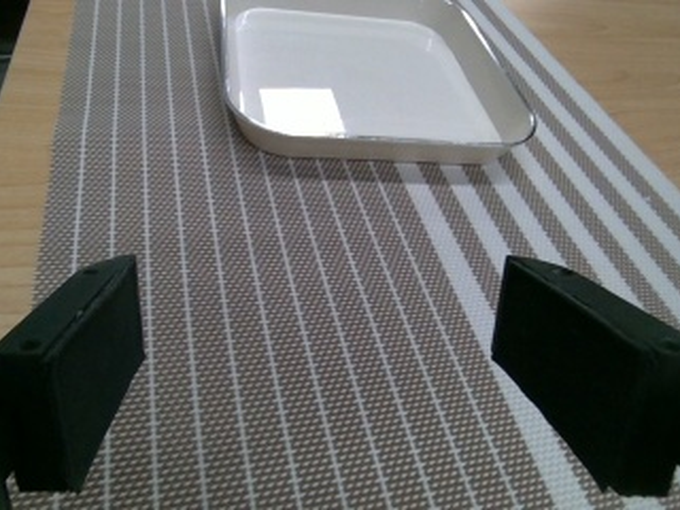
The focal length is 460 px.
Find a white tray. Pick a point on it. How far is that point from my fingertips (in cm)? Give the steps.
Where the fingertips would meet: pixel (320, 281), depth ~ 11.2 cm
White tray: pixel (381, 149), depth ~ 21.0 cm
Forward = object depth - fingertip depth = 21.0 - 11.2 = 9.8 cm
Right of the fingertips ~ 3.7 cm
Down from the fingertips ~ -5.4 cm
Straight-line distance = sqrt(forward**2 + right**2 + down**2) = sqrt(9.8**2 + 3.7**2 + (-5.4)**2) = 11.8 cm
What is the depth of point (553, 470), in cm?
14.2
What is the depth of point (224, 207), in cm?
18.9
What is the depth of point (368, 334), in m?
0.163
